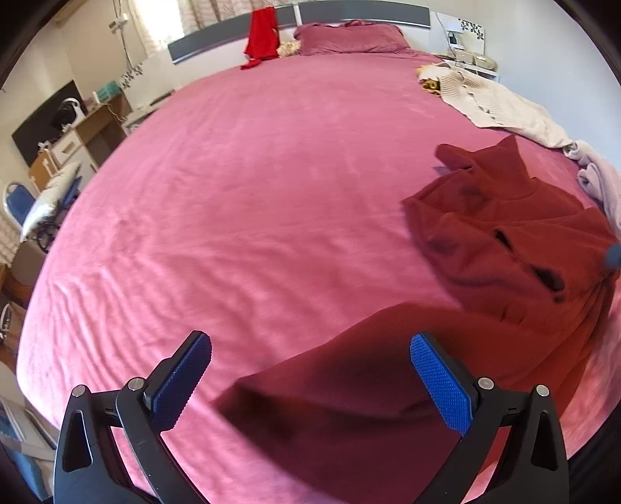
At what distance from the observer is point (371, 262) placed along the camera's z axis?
0.694 ft

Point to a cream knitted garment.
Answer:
(493,101)

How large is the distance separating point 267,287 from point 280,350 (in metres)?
0.058

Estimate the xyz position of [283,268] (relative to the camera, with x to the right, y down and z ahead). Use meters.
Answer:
(-0.025, 0.005, 0.221)

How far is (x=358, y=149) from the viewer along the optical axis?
29.9 centimetres

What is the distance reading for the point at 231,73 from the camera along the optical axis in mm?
940

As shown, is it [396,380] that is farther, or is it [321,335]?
[321,335]

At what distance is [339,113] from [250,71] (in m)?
0.861

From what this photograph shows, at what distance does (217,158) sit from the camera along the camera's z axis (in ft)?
1.125

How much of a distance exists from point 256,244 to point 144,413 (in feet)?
0.660

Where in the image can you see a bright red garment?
(264, 30)

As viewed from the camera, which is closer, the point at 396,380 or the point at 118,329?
the point at 396,380

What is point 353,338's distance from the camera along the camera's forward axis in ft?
0.464

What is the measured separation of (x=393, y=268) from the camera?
8.06 inches

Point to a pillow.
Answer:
(349, 37)

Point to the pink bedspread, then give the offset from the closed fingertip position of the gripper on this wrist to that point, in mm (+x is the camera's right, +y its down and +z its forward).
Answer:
(252,174), offset (-76, -153, 171)

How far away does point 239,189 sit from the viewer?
28.9 cm

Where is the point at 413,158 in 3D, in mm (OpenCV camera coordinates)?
(139, -138, 276)

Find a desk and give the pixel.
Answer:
[78,131]

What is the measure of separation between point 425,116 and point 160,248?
47.0 cm

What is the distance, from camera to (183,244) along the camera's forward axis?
25.4 centimetres

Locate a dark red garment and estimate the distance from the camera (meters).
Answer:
[500, 248], 0.143 meters

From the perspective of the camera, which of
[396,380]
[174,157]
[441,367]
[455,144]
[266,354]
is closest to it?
[441,367]
